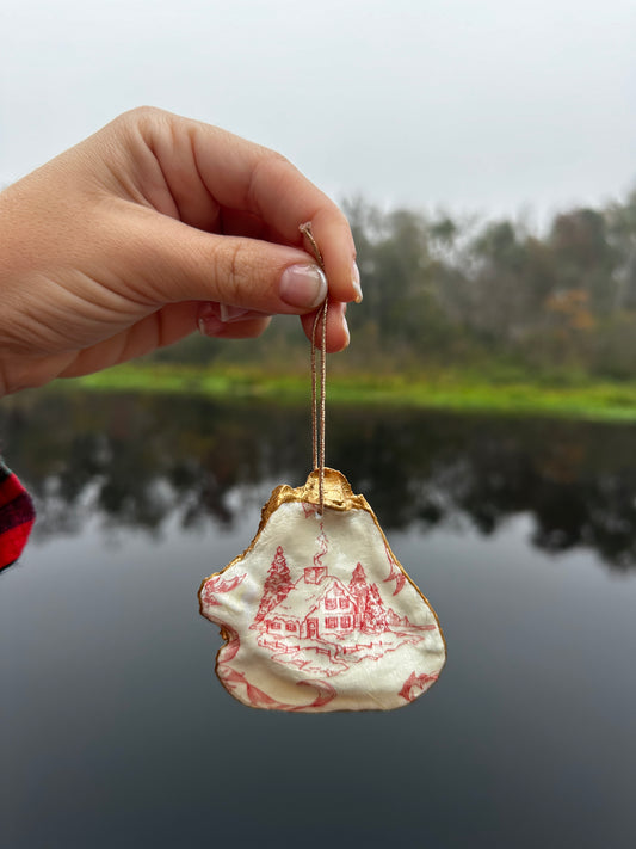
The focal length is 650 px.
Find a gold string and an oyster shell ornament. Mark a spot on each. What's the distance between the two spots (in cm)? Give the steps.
Gold string: at (314, 381), depth ~ 22.8 cm
Oyster shell ornament: at (321, 597), depth ~ 21.1 cm
Gap across the image ~ 7.1 cm
Depth gap = 22.8 - 21.1 = 1.7 cm
Distance = sqrt(gap across the image**2 + depth gap**2) = sqrt(7.1**2 + 1.7**2) = 7.3 cm
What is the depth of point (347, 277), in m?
0.210
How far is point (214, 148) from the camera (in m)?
0.234
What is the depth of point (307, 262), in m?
0.206
